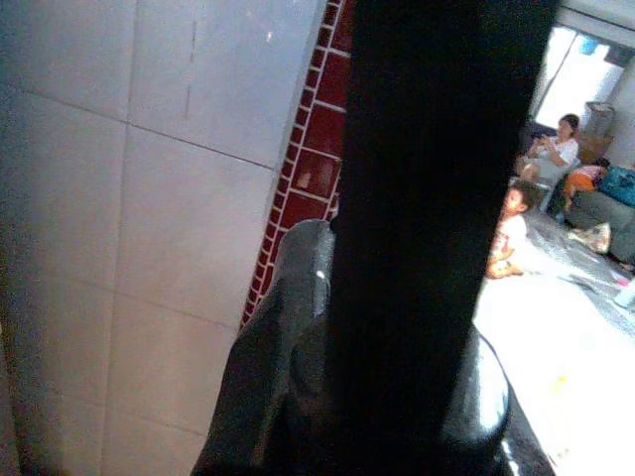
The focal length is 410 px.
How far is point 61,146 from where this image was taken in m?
0.46

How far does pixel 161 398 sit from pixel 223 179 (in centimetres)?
38.0

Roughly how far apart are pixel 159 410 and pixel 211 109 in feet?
1.57

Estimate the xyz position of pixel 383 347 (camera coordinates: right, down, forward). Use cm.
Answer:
(0.9, 1.5, 5.7)

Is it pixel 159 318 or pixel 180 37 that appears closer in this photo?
pixel 180 37

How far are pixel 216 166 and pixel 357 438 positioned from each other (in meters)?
0.42

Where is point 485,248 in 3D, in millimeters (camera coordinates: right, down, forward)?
(22, 1, 54)

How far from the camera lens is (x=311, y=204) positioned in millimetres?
452

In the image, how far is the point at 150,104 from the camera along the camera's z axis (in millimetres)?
425

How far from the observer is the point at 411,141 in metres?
0.05

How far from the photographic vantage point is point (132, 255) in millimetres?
514

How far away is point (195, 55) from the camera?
39.8 centimetres

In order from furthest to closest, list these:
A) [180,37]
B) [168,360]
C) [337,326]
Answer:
1. [168,360]
2. [180,37]
3. [337,326]

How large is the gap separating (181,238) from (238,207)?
8.8cm

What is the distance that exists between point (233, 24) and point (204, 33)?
0.03 metres

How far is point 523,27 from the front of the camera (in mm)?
45

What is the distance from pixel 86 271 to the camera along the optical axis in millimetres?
532

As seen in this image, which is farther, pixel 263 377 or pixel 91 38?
pixel 91 38

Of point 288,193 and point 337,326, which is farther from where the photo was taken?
point 288,193

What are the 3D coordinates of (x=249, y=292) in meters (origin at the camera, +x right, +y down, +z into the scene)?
(-0.089, 0.068, 0.515)

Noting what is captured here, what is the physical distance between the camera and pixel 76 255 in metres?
0.52

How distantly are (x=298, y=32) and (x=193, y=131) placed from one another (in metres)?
0.15

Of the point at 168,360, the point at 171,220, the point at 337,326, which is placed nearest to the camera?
the point at 337,326
